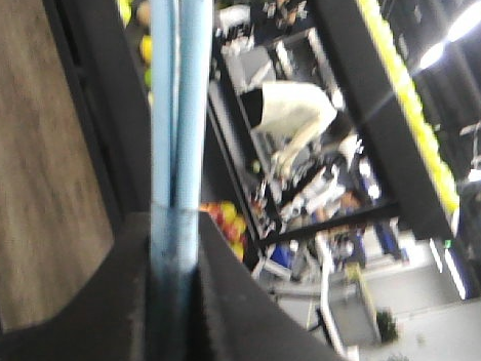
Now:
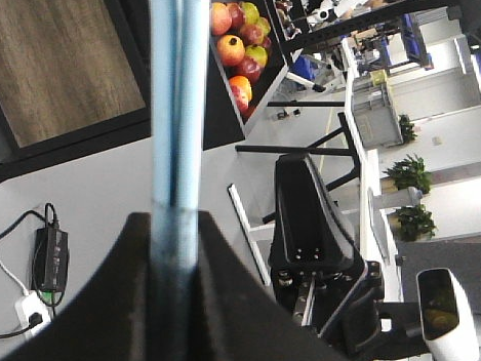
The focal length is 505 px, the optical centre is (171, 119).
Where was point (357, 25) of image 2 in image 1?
[322, 228]
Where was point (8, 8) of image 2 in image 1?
[17, 201]
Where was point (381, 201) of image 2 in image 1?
out of view
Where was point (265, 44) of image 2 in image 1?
[241, 241]
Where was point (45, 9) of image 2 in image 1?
[49, 204]
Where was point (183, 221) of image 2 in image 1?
moved
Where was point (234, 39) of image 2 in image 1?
hidden
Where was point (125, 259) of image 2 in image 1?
on the gripper
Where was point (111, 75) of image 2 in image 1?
hidden
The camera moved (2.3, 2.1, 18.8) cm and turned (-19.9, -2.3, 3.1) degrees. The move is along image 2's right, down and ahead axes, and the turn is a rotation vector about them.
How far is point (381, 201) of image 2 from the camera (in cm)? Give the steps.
Same point in image 1: out of view, so can't triangulate
Depth by eye ~ 245.5 cm
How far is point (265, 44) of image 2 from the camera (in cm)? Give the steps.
Same point in image 1: (241, 241)
Lens distortion: small
Without the rotation = (241, 241) rotated by (19.9, 2.3, -3.1) degrees = (262, 59)
Shift in y = 59 - 44 = 15 px
Pixels from centre = 59 - 119 = -60 px
Depth = (focal length * move down - pixels from centre * move ahead) / shift = (505 * 2.1 - (-60) * 18.8) / 15 = (1060.5 - (-1128)) / 15 = 2188.5 / 15 = 145.9 cm
